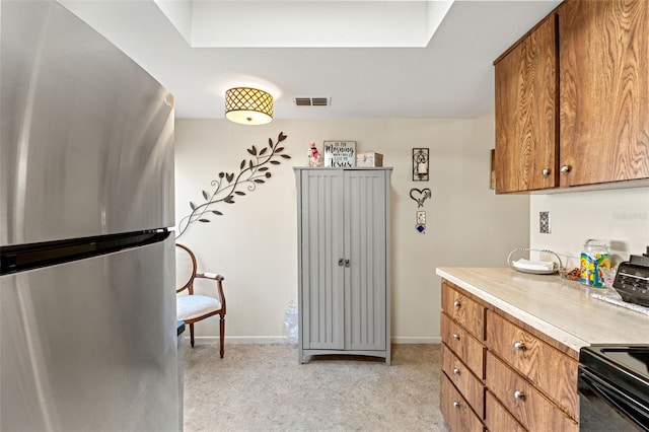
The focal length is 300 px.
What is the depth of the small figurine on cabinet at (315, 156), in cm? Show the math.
Edges: (313, 142), (314, 167)
Physical span: about 23.3 cm
Apparent span = sqrt((314 - 313)^2 + (167 - 142)^2) = 25 px
Distance = focal length * physical span / apparent span = 300 * 23.3 / 25 = 279.6 cm
